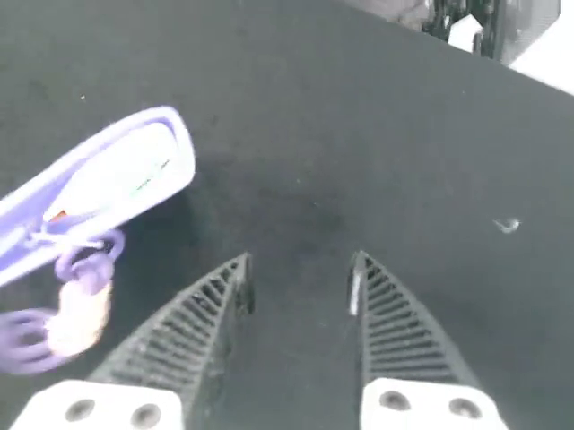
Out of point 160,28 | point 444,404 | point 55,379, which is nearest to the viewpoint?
point 444,404

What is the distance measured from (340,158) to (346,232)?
0.225 ft

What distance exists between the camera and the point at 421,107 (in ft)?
1.276

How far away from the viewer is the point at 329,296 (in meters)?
0.317

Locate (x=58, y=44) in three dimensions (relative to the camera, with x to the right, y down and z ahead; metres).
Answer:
(-0.200, -0.146, 0.344)

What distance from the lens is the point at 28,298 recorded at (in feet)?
0.909

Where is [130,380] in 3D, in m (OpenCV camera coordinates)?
(-0.034, 0.034, 0.084)

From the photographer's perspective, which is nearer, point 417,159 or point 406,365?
point 406,365

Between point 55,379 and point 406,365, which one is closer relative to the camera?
point 406,365

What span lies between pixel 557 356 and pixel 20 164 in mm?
452

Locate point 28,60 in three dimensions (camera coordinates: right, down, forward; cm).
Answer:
(-22.1, -12.9, 33.5)

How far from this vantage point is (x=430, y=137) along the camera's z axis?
1.245ft

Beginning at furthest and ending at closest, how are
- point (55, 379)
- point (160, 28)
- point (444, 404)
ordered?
1. point (160, 28)
2. point (55, 379)
3. point (444, 404)

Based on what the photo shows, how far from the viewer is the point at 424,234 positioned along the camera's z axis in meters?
0.348

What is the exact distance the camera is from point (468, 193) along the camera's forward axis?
1.207ft

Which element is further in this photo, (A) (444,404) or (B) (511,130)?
(B) (511,130)

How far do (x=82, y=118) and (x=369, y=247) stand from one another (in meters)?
0.256

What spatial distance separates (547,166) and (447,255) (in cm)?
14.4

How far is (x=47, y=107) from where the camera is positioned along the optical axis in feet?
1.068

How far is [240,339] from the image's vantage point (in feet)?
0.966

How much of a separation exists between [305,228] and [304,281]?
0.043m

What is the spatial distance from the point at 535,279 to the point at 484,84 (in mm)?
195

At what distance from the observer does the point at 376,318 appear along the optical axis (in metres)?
0.105
